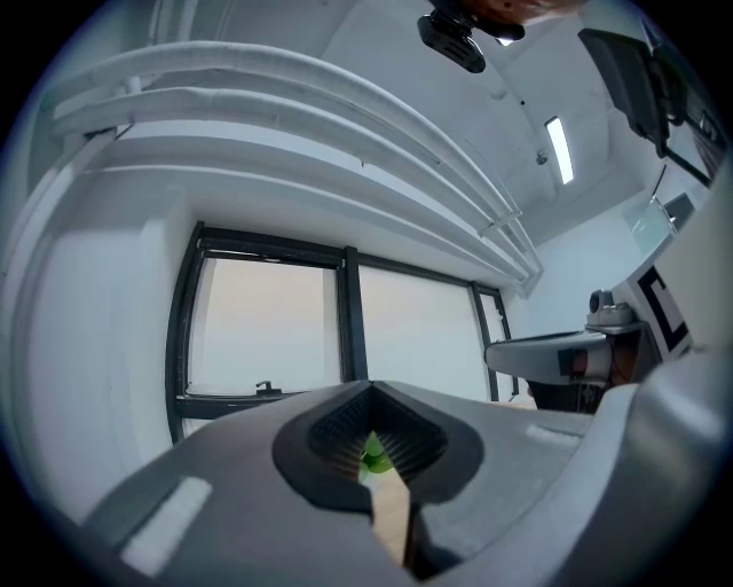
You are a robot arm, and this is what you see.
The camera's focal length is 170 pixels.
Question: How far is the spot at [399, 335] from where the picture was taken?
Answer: approximately 1.150 m

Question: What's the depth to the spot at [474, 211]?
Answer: approximately 1.090 m

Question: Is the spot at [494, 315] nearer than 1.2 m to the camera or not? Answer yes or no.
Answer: no

